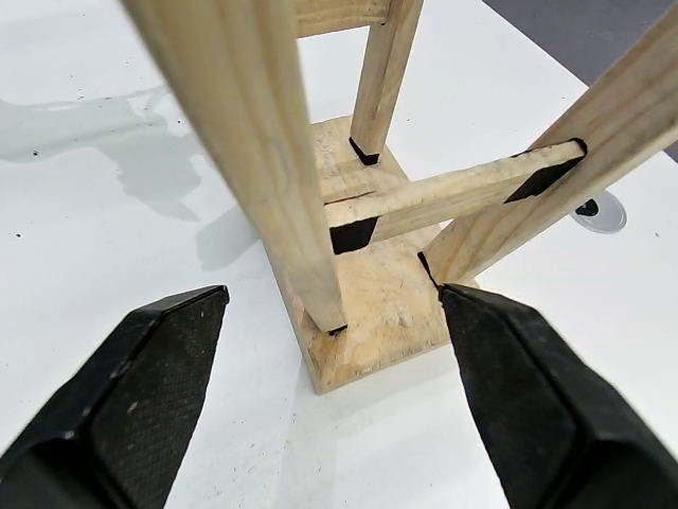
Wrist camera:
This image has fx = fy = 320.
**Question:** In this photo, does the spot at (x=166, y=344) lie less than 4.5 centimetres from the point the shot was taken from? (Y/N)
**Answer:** N

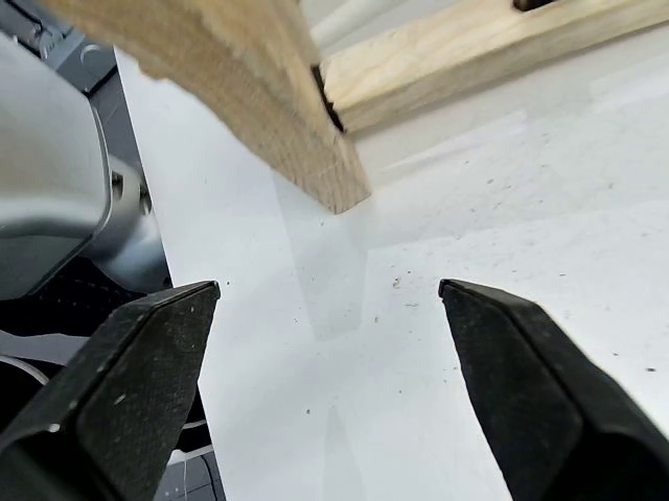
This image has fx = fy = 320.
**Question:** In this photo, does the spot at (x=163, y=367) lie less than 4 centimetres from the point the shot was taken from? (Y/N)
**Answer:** N

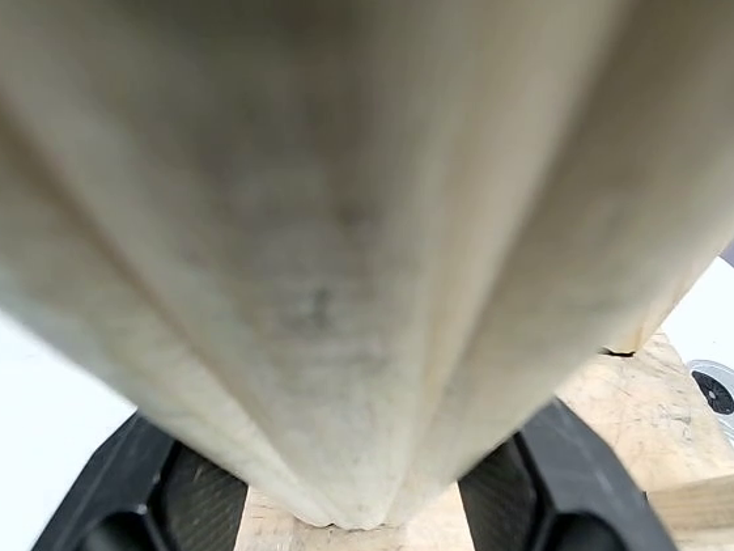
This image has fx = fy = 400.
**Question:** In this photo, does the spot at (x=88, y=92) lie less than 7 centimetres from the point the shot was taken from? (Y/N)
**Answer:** Y

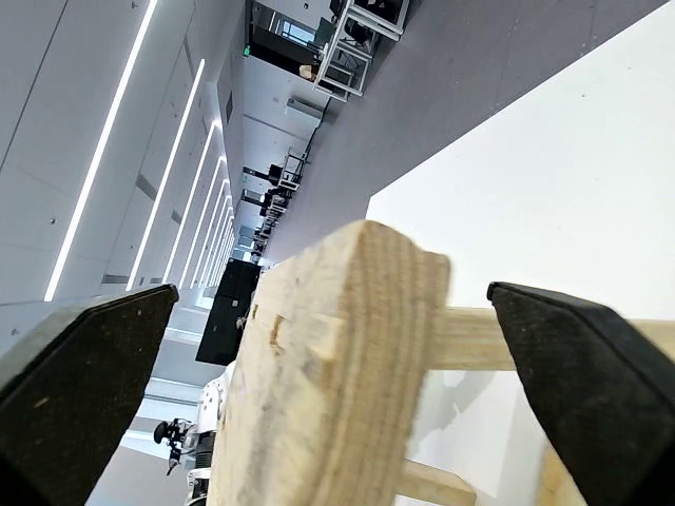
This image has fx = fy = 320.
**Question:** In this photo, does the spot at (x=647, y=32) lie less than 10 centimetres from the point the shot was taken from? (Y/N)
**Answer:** N

